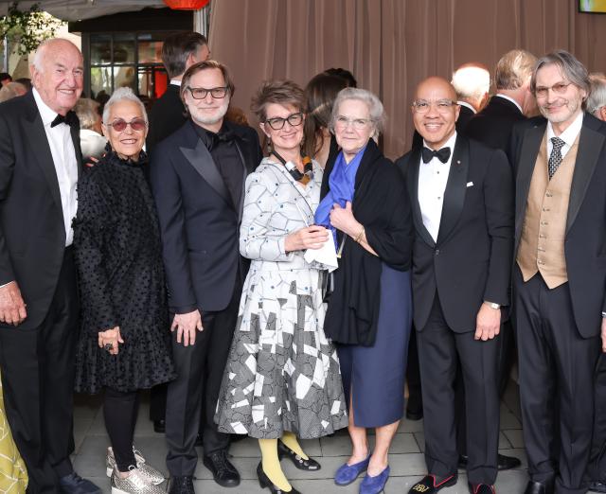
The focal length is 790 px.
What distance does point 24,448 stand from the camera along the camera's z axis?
3.32m

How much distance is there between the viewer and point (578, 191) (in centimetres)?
308

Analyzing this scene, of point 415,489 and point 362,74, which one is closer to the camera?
point 415,489

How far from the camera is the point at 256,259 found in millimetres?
3342

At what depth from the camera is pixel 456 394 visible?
12.2 feet

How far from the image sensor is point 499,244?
320 cm

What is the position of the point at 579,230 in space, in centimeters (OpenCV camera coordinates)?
(108, -6, 310)

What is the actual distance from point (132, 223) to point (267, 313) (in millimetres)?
672

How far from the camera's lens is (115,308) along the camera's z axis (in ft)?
10.4

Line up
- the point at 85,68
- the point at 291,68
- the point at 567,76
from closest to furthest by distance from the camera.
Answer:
1. the point at 567,76
2. the point at 291,68
3. the point at 85,68

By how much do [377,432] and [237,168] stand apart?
1.33 m

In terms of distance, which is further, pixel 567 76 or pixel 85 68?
pixel 85 68

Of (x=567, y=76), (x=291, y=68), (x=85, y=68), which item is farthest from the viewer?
(x=85, y=68)

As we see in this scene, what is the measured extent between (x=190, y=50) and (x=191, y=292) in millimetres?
1509

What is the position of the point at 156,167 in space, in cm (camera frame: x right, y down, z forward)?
(-61, -33, 329)

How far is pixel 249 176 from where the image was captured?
3.36 meters

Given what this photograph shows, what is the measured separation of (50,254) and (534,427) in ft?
7.03

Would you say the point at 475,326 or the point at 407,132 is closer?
the point at 475,326

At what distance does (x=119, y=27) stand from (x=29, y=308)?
9002mm

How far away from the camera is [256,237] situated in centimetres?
328

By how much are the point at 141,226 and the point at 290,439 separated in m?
1.33

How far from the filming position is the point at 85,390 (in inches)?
127

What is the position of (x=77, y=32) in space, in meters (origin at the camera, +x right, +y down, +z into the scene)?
(-3.33, -3.16, 11.68)
